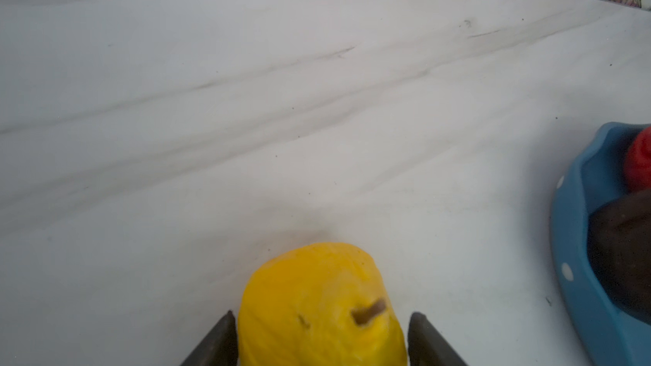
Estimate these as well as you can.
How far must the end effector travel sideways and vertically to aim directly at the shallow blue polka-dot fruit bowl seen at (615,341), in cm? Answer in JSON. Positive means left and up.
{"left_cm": -12.3, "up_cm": -1.8}
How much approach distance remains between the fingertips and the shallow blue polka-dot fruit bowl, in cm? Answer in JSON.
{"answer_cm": 0.7}
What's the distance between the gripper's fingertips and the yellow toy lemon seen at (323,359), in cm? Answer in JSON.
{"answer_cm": 2.8}
